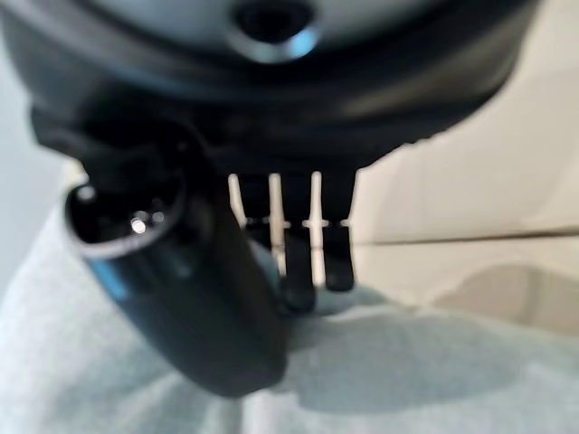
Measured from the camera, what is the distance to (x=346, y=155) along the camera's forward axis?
64 millimetres

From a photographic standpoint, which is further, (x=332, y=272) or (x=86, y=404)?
(x=332, y=272)

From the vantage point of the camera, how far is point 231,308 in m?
0.078

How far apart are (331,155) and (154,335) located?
6.6cm

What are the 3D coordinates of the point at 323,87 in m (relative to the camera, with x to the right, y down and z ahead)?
(0.006, -0.023, 0.045)

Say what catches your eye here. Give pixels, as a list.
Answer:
- cloth (407, 380)

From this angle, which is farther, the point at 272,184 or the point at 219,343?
the point at 272,184

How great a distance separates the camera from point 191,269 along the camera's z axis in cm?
6.5

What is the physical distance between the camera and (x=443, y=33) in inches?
1.58

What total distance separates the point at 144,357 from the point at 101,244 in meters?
0.061

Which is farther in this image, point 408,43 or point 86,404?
point 86,404

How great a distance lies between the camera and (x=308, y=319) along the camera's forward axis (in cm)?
13.2

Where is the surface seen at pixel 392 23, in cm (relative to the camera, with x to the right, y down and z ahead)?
(1.5, -2.9, 3.9)

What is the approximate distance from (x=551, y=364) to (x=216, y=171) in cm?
22.0

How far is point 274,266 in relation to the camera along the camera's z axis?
0.111m

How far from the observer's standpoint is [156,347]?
78 millimetres

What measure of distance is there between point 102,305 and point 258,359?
0.052m

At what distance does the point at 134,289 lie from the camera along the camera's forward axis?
63 millimetres
